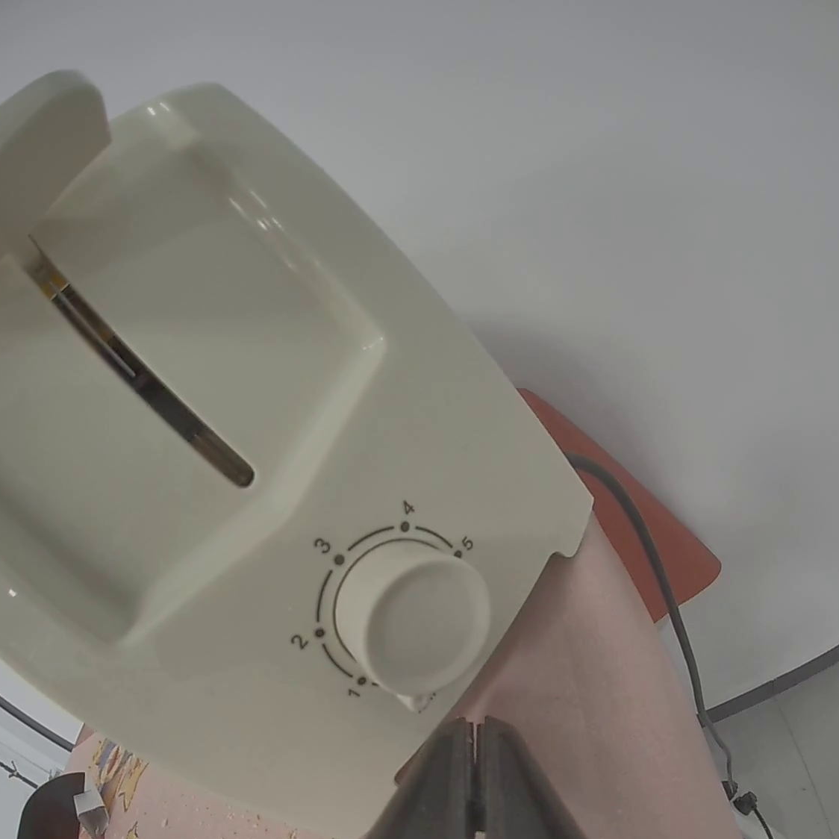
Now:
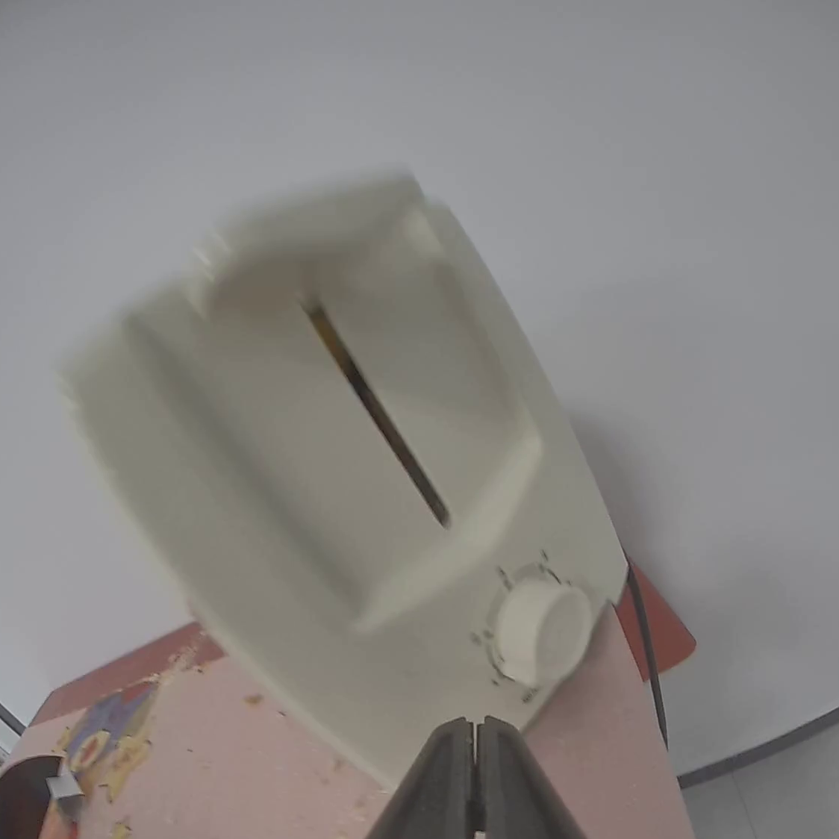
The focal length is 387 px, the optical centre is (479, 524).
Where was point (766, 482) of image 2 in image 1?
[773, 375]
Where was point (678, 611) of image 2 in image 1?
[693, 534]
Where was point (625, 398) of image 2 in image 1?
[591, 296]
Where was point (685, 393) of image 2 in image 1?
[661, 280]
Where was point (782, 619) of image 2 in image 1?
[810, 530]
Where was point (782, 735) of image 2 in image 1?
[822, 653]
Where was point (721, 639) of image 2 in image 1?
[745, 559]
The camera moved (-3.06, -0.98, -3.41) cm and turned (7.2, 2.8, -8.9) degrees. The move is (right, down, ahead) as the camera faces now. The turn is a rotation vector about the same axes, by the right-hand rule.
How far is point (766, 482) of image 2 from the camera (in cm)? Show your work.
Match in image 1: (773, 375)
Lens distortion: too large to triangulate
Depth ≈ 29.8 cm
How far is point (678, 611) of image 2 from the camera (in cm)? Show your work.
Match in image 1: (693, 534)
Lens distortion: too large to triangulate
Depth ≈ 37.3 cm
